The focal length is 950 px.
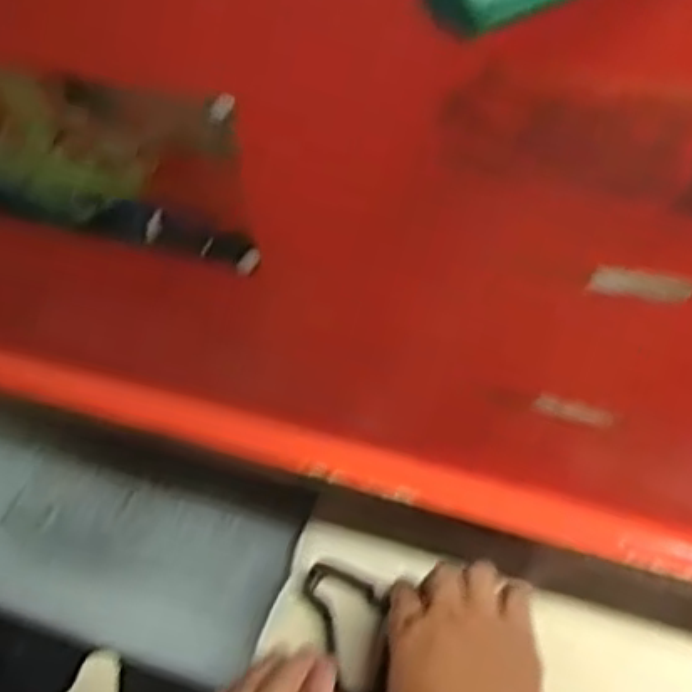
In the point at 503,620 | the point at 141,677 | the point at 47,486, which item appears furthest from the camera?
the point at 47,486

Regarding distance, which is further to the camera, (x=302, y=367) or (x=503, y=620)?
(x=302, y=367)

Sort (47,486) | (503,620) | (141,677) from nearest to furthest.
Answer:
(503,620), (141,677), (47,486)

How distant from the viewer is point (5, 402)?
2.377ft

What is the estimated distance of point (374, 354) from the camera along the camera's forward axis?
2.302 ft

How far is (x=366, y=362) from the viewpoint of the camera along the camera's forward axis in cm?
70.3

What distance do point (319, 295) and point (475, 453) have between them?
16.7 centimetres

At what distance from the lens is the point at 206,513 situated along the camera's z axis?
667mm

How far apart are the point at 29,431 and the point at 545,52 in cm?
49.8

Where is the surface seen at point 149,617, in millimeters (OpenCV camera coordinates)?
(-132, 183, 631)

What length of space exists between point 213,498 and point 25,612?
0.146 m

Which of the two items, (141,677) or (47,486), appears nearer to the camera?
(141,677)

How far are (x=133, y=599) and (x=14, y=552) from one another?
0.092 m

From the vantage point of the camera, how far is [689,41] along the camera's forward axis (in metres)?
0.342

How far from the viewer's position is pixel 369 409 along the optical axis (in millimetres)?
709

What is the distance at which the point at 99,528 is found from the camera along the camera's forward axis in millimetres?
669

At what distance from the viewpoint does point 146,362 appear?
66.1 centimetres

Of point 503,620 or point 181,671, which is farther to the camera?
point 181,671

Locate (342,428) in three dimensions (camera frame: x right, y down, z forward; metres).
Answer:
(-0.002, 0.062, 0.708)

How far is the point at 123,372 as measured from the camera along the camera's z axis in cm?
65.6

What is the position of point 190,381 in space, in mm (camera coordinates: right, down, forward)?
(-110, 26, 674)

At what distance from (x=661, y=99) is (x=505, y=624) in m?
0.303

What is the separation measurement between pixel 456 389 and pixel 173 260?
227 millimetres
